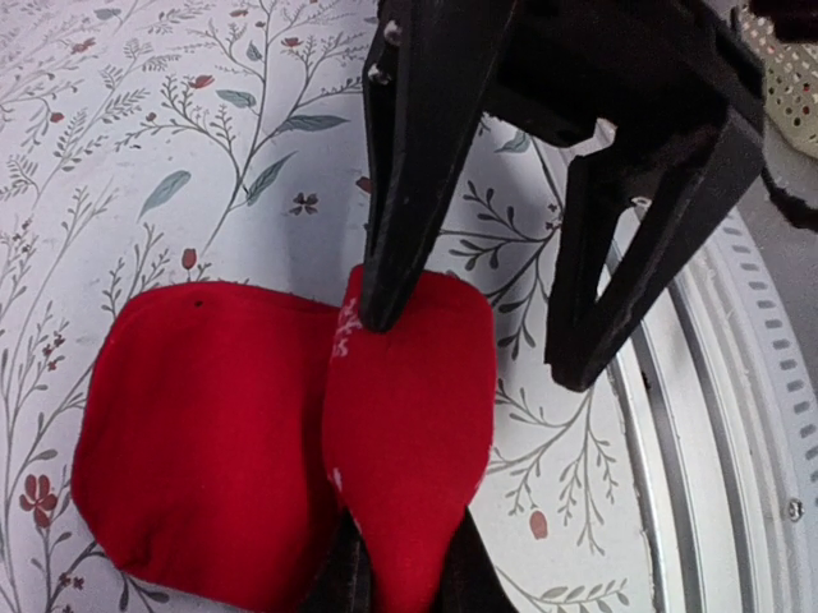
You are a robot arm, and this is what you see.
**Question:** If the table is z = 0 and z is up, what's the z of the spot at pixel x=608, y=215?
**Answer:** It's 3.3 cm up.

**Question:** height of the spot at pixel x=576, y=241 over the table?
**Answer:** Its height is 3.2 cm.

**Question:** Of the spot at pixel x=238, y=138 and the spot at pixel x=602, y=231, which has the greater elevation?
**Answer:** The spot at pixel x=602, y=231 is higher.

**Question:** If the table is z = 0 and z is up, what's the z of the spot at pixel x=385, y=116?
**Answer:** Its height is 4.8 cm.

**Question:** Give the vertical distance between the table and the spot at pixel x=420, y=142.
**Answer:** It's 7.0 cm up.

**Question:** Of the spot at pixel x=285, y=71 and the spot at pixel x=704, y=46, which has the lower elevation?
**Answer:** The spot at pixel x=285, y=71 is lower.

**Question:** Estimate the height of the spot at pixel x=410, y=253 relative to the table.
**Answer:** Its height is 5.4 cm.

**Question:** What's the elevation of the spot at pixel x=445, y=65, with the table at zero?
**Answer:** It's 8.1 cm up.

